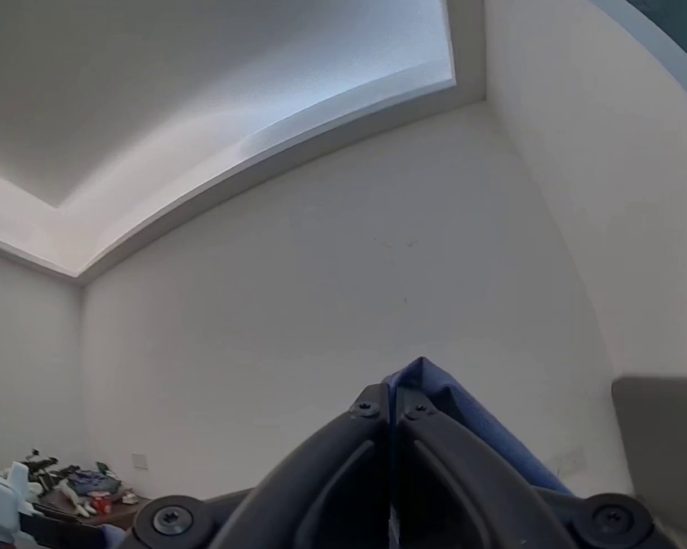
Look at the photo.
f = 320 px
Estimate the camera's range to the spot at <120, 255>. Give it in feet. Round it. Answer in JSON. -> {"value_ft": 6}
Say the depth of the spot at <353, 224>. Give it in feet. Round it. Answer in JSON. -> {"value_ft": 5}
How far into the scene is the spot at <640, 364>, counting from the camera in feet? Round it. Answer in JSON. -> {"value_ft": 2}
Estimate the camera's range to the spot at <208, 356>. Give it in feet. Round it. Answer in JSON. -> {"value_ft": 5}
